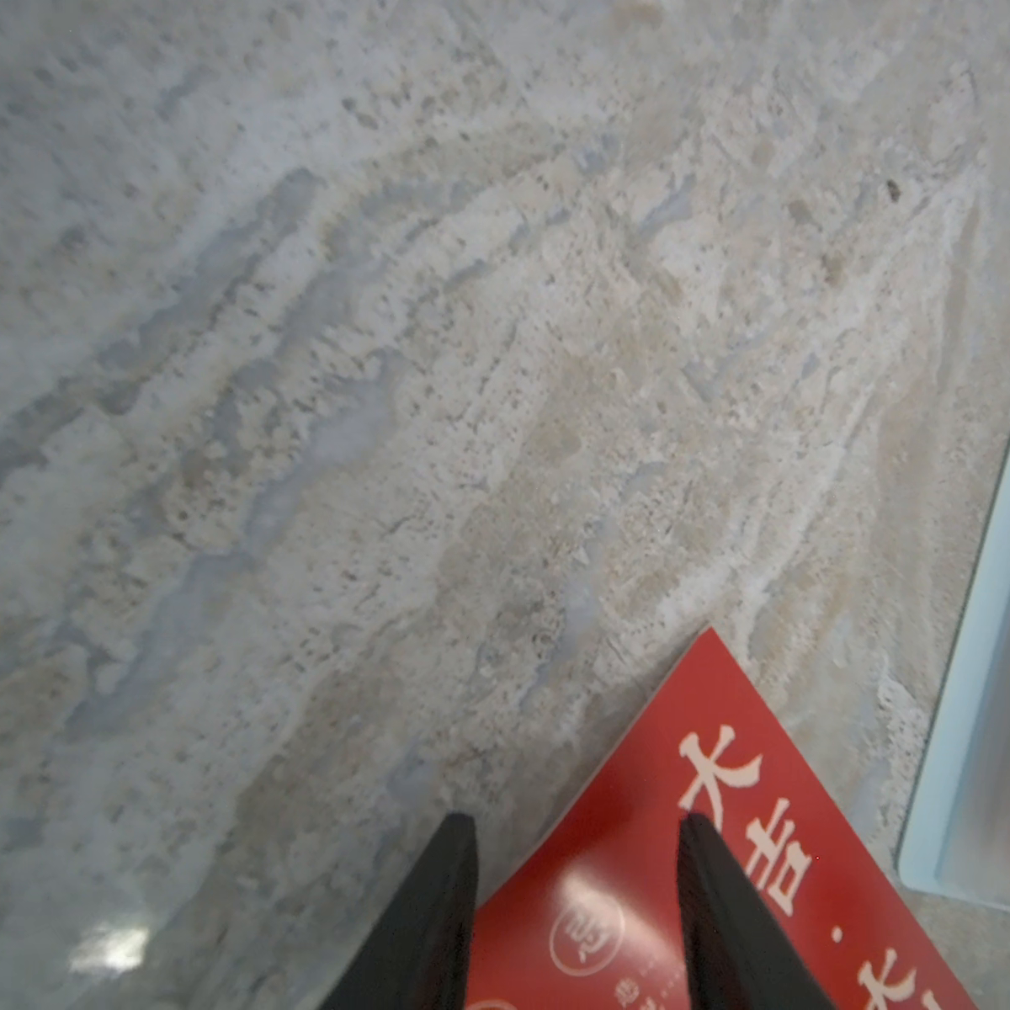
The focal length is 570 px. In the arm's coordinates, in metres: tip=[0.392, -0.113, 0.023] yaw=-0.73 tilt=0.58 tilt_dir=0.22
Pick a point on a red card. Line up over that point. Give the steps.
Red card: at (576, 931)
Going straight down, the gripper lands at: (564, 811)
Error right in the picture ≈ 0.002 m
Error up in the picture ≈ -0.020 m
Picture right, in the arm's axes = (cos(yaw), sin(yaw)) = (cos(-0.73), sin(-0.73)) = (0.745, -0.667)
Picture up, in the arm's axes = (-sin(yaw), cos(yaw)) = (0.667, 0.745)
Move = error right * picture right + error up * picture up = 0.002 * (0.745, -0.667) + (-0.020) * (0.667, 0.745) = (-0.012, -0.016) m
New position = tip + move = (0.392, -0.113) + (-0.012, -0.016) = (0.380, -0.129) m
Distance to move = sqrt((-0.012)^2 + (-0.016)^2) = 0.02000 m
Lined up already (within 0.02 m)? 0.02000 >= 0.02, so no
